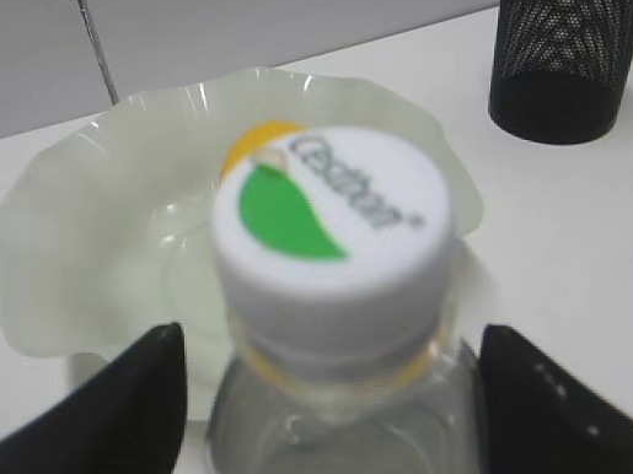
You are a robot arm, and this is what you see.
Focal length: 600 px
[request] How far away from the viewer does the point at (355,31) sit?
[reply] approximately 48.2 cm
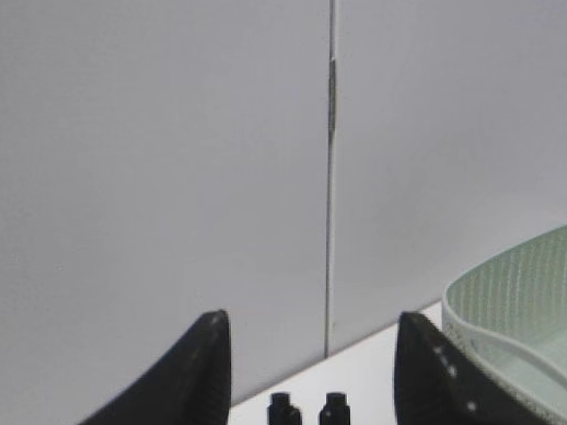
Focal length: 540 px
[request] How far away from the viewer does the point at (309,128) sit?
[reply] approximately 31.3 cm
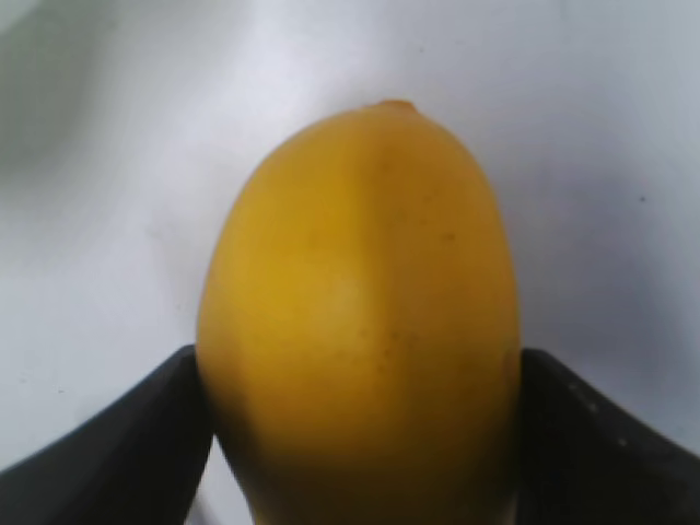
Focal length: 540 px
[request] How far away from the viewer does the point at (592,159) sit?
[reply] approximately 12.9 cm
